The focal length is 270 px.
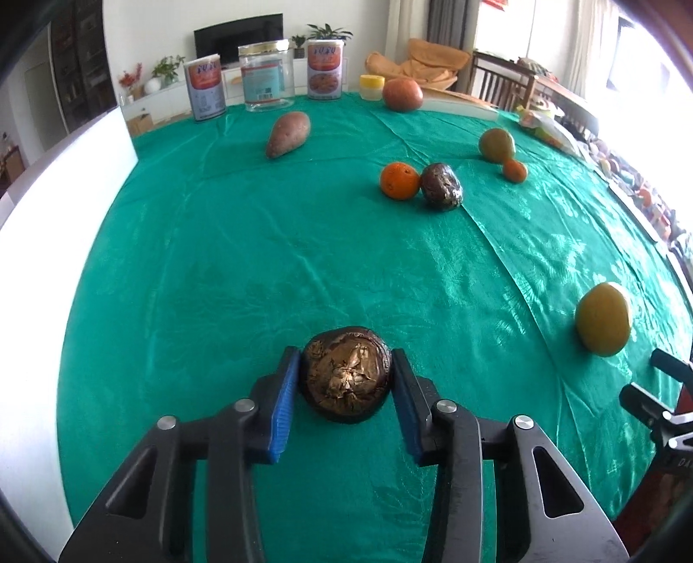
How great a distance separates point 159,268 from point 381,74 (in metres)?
1.986

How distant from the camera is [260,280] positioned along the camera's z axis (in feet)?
0.501

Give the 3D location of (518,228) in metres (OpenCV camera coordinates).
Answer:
(0.155, -0.052, 0.196)

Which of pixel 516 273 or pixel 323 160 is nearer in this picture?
pixel 516 273

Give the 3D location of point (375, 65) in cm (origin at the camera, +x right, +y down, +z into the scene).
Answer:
(23.5, -161.0, 144.0)

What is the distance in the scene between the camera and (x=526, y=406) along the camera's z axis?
109mm

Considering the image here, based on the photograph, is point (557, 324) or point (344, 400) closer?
point (344, 400)

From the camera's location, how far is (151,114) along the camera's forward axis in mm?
1696

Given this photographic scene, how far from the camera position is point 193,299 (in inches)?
5.61

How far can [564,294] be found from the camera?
0.154m

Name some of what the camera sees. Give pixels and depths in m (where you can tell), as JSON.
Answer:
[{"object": "orange", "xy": [399, 179], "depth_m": 0.191}, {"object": "white board", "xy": [56, 181]}, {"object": "red fruit", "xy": [401, 94], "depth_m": 0.329}, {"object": "green tablecloth", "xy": [260, 268], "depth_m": 0.158}, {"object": "sweet potato", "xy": [289, 134], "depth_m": 0.230}, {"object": "clear jar", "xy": [266, 76]}]

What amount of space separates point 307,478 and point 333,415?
0.111 feet

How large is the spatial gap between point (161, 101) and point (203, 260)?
284.0cm

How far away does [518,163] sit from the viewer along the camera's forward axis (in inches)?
9.37

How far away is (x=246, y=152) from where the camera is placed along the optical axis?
0.839ft

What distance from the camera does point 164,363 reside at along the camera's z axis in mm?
118

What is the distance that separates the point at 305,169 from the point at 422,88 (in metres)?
0.386

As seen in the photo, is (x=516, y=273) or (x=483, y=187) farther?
(x=483, y=187)
